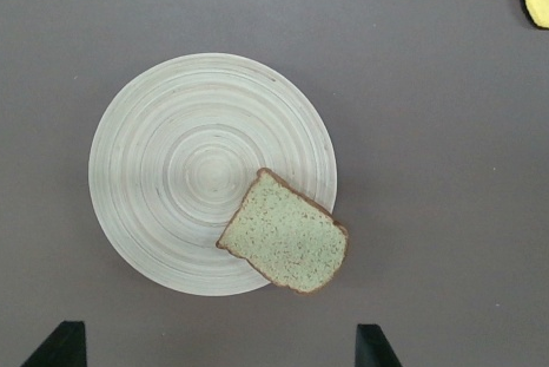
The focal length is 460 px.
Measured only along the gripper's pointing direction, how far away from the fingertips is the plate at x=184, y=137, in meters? Estimated 0.412 meters.
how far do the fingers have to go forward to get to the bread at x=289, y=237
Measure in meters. 0.385 meters from the fingertips.
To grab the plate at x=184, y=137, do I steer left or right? It's left for the plate at x=184, y=137.
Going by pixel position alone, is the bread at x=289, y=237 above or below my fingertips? The bread at x=289, y=237 appears above the fingertips in the shot.
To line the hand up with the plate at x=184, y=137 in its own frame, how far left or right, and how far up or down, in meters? The gripper should go 0.075 meters left and 0.054 meters up.
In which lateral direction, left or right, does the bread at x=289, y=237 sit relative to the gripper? My answer: right.
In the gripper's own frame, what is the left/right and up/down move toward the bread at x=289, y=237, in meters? You'd move 0.054 meters right and 0.066 meters down.
